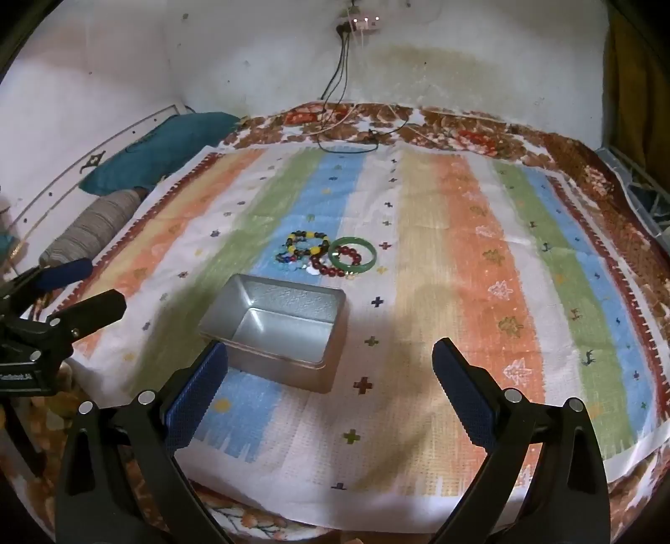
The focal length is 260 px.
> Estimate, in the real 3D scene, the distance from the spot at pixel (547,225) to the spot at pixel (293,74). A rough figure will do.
1.06 meters
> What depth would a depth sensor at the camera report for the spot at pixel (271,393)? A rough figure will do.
0.25 meters
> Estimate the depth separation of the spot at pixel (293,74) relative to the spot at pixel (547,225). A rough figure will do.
0.41 meters
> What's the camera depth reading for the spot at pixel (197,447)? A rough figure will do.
0.19 meters
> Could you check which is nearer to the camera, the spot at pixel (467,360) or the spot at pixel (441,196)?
The spot at pixel (467,360)
